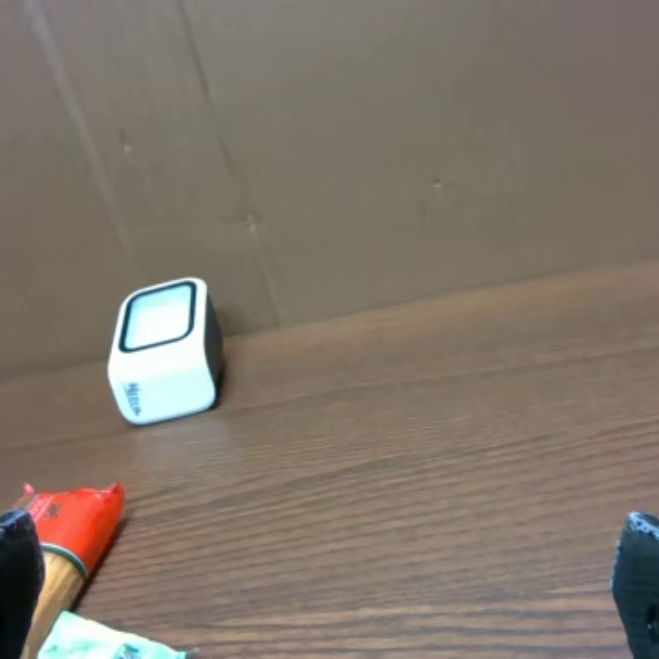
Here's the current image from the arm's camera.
Input: Tell me whether the green packet sits left of the fingers. (Y/N)
Output: Y
Input: Does the TCP fall short of the green packet after 30 cm along its heading? (Y/N)
Output: N
Input: Looking at the wrist camera feed, what's the up/down separation between the green packet and the gripper's pointing line?
Output: down by 20.0 cm
